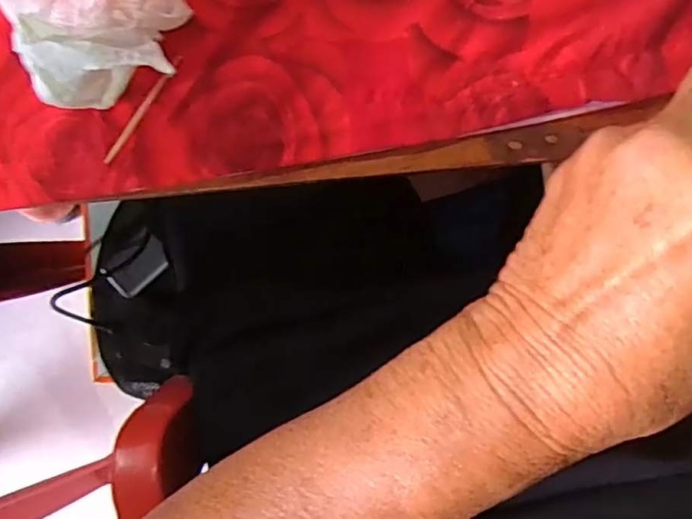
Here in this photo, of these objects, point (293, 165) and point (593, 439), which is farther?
point (293, 165)

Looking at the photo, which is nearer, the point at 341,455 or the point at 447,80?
the point at 341,455

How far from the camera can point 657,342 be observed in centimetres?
15.1

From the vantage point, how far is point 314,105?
0.278 meters

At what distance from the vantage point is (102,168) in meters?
0.285

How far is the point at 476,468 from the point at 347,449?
0.041 metres

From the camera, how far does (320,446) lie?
189 mm

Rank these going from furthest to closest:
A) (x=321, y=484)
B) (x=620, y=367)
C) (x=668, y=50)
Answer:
(x=668, y=50), (x=321, y=484), (x=620, y=367)

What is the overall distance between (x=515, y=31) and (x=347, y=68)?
80 mm

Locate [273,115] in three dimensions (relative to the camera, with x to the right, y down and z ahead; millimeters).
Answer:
(-35, -70, 281)

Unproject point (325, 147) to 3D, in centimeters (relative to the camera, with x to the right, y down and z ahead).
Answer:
(-1.0, -5.4, 27.8)

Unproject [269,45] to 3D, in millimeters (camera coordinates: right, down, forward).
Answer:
(-37, -102, 276)

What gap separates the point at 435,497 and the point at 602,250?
0.085m

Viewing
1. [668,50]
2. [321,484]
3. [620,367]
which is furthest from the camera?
[668,50]

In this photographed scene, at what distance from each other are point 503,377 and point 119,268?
0.531 meters

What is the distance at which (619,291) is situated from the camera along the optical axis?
15.4cm

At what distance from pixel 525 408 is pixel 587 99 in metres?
0.163

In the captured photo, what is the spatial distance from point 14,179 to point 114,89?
0.228ft

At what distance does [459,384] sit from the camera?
0.174 meters

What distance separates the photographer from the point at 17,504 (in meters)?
0.629

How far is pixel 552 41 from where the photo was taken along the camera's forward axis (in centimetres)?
26.6

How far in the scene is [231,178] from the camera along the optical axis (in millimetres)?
286
